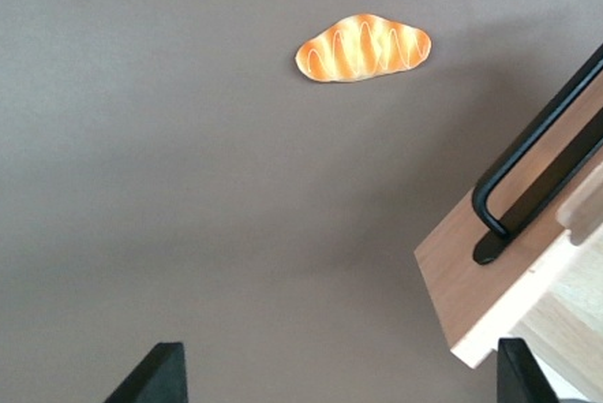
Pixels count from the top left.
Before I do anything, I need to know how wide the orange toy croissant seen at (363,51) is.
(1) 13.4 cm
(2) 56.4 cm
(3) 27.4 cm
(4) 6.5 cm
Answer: 4
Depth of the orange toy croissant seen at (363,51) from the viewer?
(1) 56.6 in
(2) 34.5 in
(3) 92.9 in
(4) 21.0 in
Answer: 4
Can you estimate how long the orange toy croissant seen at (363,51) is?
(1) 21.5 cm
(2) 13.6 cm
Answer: 2
